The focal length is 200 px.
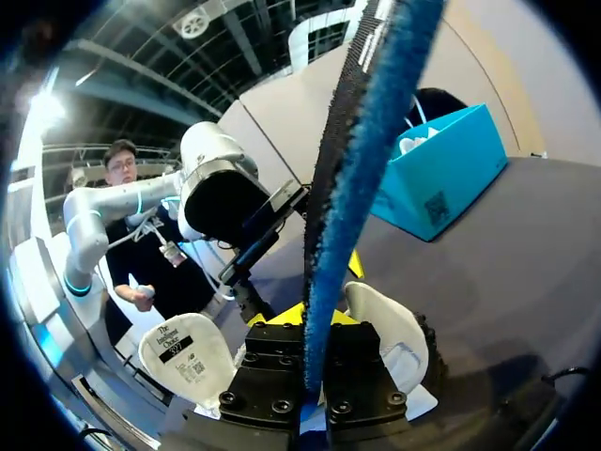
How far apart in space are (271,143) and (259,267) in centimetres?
108.8

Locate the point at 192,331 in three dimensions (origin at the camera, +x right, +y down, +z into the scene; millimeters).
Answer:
(-98, 81, 124)

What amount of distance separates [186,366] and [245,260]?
12.3cm

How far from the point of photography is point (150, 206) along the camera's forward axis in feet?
1.599

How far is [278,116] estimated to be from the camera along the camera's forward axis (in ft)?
4.709

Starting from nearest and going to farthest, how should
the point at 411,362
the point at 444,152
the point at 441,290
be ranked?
the point at 411,362 → the point at 441,290 → the point at 444,152

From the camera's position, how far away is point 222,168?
0.145 m

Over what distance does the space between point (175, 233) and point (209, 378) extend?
0.973m

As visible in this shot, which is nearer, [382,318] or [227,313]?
[382,318]

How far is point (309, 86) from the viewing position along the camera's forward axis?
144.4cm

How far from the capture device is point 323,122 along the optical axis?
1531 millimetres

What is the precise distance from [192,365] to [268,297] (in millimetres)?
389

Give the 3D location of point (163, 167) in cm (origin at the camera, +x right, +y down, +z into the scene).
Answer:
(-490.2, -206.8, 485.1)

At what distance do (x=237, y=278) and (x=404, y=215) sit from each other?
0.917 feet

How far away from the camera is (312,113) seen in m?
1.495

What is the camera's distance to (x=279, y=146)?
1.485 meters

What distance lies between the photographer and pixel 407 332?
94 millimetres

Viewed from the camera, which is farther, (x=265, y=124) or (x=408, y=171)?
(x=265, y=124)

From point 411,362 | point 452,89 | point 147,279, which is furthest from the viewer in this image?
point 452,89

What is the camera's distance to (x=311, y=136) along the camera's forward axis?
5.007 feet

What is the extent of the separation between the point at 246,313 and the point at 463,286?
233 millimetres

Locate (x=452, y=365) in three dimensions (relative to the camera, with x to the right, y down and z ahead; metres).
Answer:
(0.119, 0.116, 0.109)
